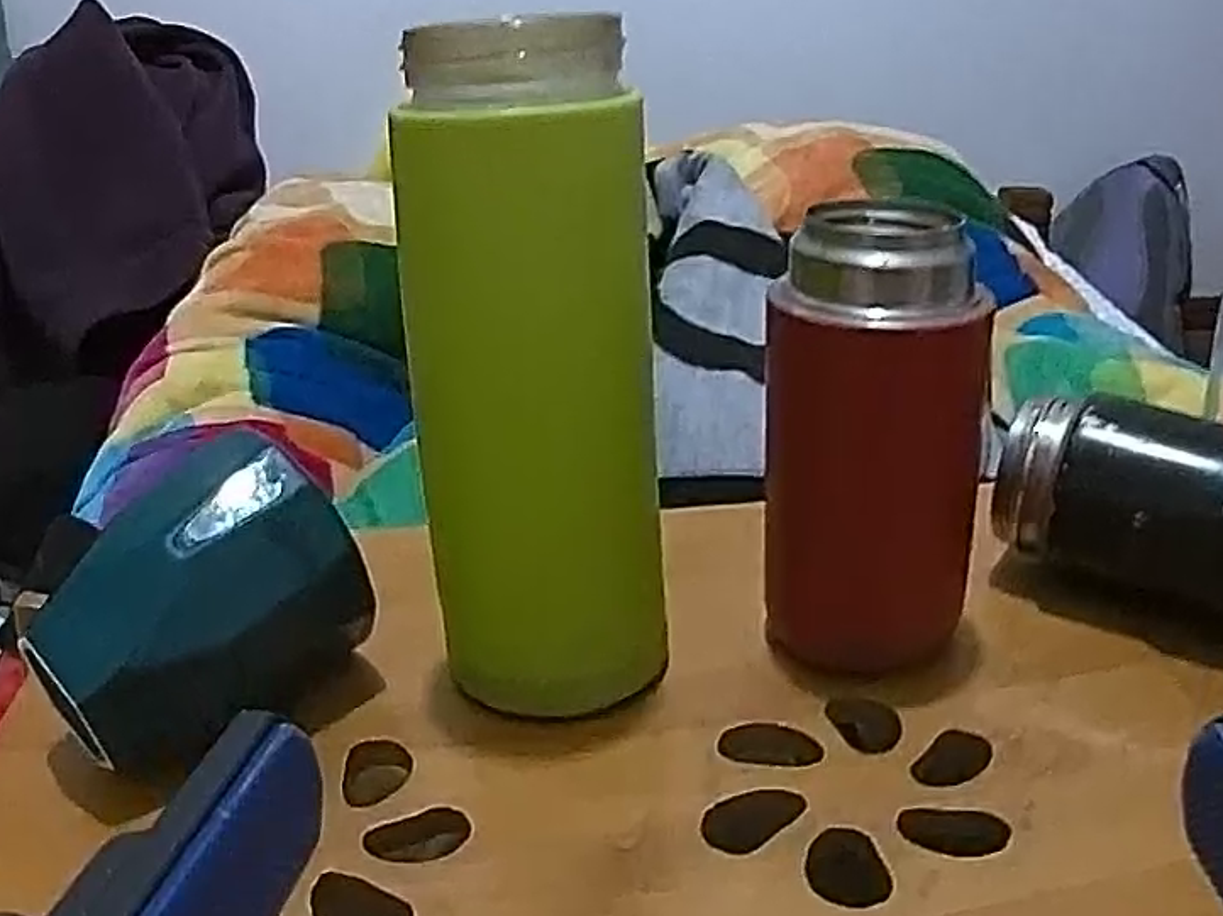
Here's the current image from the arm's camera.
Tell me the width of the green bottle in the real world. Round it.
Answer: Approximately 6 cm
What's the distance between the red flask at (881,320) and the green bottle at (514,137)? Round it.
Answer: Approximately 10 cm
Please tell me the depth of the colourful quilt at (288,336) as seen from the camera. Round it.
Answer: Approximately 72 cm
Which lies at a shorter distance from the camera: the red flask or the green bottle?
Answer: The green bottle
